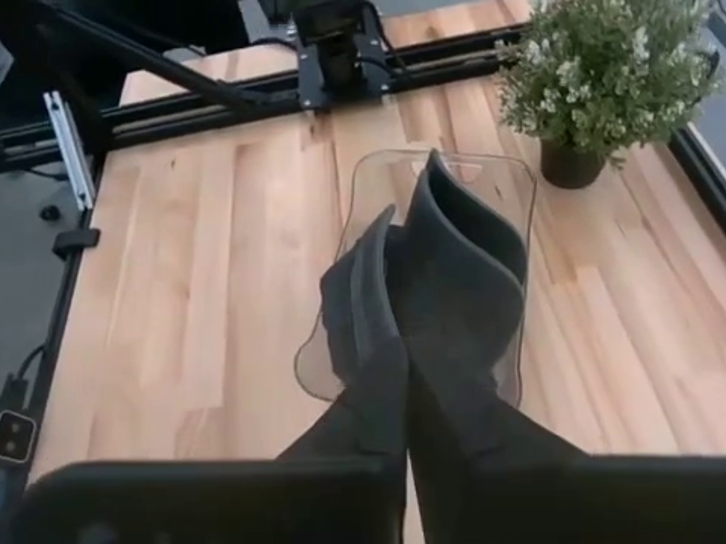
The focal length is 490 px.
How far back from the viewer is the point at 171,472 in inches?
1.36

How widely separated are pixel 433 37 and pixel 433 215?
1.654ft

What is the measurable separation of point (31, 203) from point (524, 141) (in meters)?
1.982

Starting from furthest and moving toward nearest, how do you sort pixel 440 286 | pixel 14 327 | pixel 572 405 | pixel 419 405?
1. pixel 14 327
2. pixel 572 405
3. pixel 440 286
4. pixel 419 405

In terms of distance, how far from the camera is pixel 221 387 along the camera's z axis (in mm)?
492

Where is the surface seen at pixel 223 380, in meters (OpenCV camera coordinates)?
(-0.142, 0.110, 0.496)

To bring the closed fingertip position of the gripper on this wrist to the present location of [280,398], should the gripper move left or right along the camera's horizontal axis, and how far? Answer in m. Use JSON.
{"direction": "left", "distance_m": 0.090}

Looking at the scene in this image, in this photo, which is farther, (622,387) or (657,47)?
(622,387)

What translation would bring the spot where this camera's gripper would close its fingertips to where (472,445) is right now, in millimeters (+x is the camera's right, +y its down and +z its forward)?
(4, 3, -47)

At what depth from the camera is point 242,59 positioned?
78.4 centimetres

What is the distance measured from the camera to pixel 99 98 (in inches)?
29.84

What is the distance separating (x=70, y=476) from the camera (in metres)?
0.034

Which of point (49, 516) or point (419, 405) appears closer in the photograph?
point (49, 516)

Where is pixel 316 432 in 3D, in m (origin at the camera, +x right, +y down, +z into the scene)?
(-0.006, 0.021, 0.064)

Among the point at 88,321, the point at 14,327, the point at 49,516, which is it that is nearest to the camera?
the point at 49,516

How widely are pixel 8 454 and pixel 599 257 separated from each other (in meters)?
0.610

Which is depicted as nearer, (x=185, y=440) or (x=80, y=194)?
(x=185, y=440)

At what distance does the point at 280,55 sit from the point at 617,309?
0.615m

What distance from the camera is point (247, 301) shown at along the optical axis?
0.543 metres

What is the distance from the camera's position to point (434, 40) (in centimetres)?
74.2

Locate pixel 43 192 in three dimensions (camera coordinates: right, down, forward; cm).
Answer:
(-127.0, -31.5, 192.3)

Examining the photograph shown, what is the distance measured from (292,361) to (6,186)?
206.7 centimetres

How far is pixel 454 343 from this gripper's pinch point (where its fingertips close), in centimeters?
27.7

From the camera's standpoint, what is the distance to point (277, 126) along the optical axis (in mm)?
694

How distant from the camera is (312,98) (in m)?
0.679

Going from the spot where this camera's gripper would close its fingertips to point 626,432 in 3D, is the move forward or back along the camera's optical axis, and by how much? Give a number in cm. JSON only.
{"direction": "forward", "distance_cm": 30.8}

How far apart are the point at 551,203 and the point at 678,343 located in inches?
7.67
